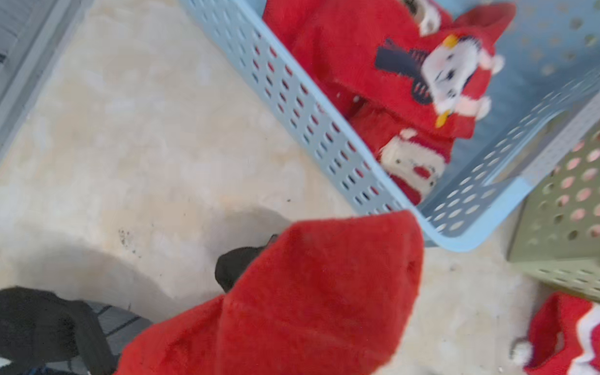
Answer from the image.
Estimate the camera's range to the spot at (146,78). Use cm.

From the viewpoint of this photo, the spot at (146,78) is 26.6 centimetres away.

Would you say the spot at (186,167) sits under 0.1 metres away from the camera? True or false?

False

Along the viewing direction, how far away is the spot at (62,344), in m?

The spot at (62,344) lies at roughly 0.167 metres from the camera.

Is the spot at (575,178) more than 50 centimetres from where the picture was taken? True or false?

False

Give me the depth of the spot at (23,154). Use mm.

The spot at (23,154) lies at roughly 220 millimetres from the camera.

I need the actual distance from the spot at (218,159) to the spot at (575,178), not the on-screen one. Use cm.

The segment joining the spot at (218,159) and the spot at (575,178) has a length of 26.5 centimetres.

